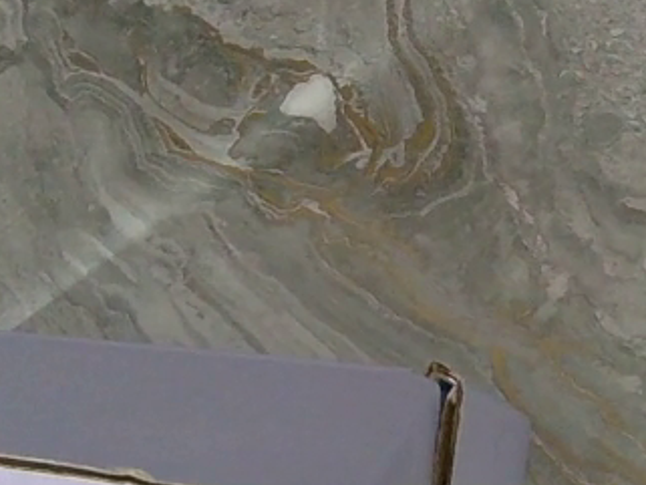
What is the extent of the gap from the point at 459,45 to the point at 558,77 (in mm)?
35

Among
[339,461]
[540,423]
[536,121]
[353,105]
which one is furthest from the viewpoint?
[353,105]

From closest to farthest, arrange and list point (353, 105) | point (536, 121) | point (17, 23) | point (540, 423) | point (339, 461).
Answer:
point (339, 461)
point (540, 423)
point (536, 121)
point (353, 105)
point (17, 23)

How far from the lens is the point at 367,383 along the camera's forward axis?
105 millimetres

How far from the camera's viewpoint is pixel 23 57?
0.319 meters

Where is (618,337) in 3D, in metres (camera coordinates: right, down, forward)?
(0.089, 0.028, 0.227)

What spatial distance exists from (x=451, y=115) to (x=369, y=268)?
5.7 centimetres

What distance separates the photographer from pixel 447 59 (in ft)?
0.868

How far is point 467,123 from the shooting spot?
10.13 inches

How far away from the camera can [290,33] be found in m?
0.285

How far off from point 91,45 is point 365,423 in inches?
9.96

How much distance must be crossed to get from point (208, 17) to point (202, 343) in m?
0.119

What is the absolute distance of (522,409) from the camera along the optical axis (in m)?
0.231

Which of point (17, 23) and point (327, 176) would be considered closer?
point (327, 176)

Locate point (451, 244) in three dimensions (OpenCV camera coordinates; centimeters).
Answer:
(4.1, 0.1, 25.0)

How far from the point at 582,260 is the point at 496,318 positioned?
0.032 meters

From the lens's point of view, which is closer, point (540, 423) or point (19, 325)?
point (540, 423)

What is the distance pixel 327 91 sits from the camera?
276 millimetres

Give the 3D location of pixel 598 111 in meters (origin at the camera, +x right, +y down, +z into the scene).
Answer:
(0.087, -0.041, 0.245)

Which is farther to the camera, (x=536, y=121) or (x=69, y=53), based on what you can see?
(x=69, y=53)

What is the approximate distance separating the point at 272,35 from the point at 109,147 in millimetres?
72

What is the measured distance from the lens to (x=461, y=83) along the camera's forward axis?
0.261 meters

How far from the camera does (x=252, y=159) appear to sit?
0.914ft
